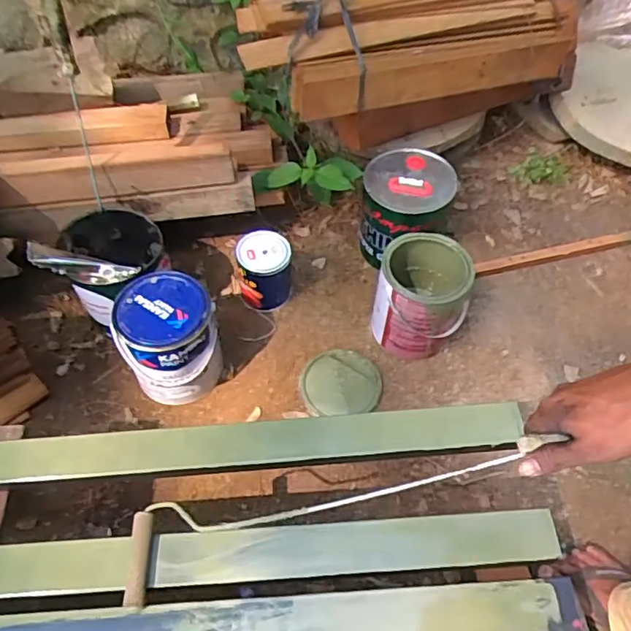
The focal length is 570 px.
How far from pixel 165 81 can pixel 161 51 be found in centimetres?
10.4

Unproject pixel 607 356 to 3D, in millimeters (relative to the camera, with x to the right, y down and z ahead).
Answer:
(579, 80, 1137)

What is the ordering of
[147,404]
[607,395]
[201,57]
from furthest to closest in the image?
[201,57] > [147,404] > [607,395]

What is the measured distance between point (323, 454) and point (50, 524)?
1.742ft

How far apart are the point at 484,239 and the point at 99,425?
0.911 meters

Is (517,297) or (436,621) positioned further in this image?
(517,297)

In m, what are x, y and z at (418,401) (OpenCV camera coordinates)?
(0.196, 0.163, 1.089)

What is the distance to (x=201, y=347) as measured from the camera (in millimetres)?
979

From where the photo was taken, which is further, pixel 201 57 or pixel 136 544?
pixel 201 57

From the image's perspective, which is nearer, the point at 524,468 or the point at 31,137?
the point at 524,468

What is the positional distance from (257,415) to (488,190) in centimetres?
79.4

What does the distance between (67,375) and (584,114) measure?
130.6 centimetres

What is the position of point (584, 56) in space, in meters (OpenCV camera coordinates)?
(0.704, -0.677, 1.498)

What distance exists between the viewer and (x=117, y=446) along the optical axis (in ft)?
2.430

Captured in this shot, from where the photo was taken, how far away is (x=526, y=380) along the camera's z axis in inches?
43.37

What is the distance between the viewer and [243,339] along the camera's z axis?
1.153m

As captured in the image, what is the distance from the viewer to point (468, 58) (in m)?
1.127

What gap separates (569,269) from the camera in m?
1.276

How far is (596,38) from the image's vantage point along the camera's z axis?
1.548 m

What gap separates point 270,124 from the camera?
1346mm

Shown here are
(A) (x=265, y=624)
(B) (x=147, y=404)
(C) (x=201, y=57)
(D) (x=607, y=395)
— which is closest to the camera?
(D) (x=607, y=395)

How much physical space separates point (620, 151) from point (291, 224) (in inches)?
31.63

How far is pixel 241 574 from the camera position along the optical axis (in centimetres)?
65.6
